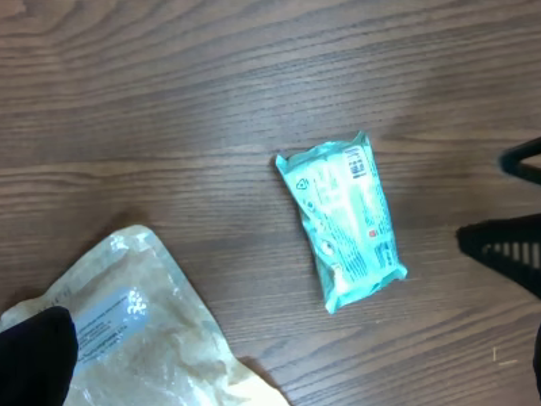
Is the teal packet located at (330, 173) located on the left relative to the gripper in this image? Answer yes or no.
no

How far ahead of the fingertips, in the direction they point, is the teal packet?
241 mm

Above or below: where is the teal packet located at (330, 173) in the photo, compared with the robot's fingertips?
above

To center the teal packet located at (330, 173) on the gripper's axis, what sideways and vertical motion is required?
right: 25 mm, down: 78 mm

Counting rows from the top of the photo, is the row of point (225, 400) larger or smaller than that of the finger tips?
larger

